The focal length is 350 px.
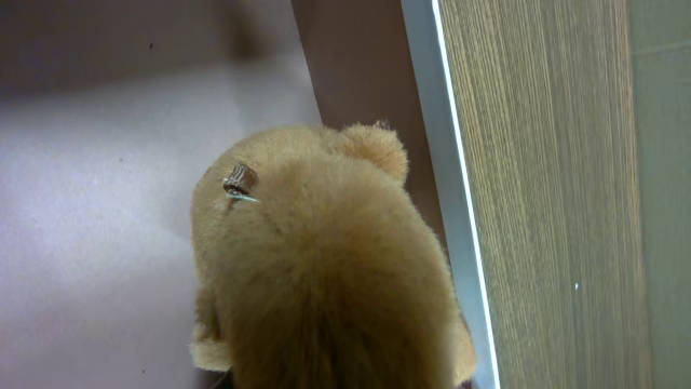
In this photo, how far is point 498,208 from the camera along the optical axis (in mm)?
234

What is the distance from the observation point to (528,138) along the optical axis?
0.783 feet

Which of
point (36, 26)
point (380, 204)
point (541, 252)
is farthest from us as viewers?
point (541, 252)

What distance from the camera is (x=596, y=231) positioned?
11.28 inches

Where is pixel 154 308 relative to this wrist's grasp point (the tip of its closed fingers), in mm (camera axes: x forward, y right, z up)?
(57, -82, -15)

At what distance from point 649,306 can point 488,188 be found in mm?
260

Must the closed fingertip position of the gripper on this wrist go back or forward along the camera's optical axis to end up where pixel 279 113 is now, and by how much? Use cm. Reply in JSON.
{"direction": "forward", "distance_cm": 6.8}

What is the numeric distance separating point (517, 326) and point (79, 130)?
0.292m

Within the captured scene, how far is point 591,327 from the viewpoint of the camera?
11.88 inches

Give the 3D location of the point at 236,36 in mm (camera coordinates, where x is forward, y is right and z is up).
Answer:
(151, -46, 68)

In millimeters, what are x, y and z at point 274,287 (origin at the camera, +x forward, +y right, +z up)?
(63, -12, -17)

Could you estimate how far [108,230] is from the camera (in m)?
0.141

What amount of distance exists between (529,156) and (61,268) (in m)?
0.268

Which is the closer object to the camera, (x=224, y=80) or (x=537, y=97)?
(x=224, y=80)

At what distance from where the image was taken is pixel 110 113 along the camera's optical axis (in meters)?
0.136

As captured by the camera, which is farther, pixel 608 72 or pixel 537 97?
pixel 608 72

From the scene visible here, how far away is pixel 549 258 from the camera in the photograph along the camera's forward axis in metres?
0.265

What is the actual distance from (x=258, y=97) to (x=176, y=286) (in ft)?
0.301

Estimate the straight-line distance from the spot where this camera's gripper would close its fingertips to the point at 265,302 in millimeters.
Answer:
38

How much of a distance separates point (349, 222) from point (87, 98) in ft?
0.410

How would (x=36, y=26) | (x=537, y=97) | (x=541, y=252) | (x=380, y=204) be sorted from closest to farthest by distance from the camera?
1. (x=380, y=204)
2. (x=36, y=26)
3. (x=537, y=97)
4. (x=541, y=252)

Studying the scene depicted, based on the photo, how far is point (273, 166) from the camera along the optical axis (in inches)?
3.13

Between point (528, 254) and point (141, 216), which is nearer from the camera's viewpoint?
point (141, 216)

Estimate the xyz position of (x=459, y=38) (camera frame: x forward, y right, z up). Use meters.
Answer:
(0.204, 0.069, 0.091)

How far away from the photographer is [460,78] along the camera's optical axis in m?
0.208

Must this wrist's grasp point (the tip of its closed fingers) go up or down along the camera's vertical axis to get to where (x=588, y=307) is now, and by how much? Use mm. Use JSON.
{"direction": "down", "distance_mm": 62}
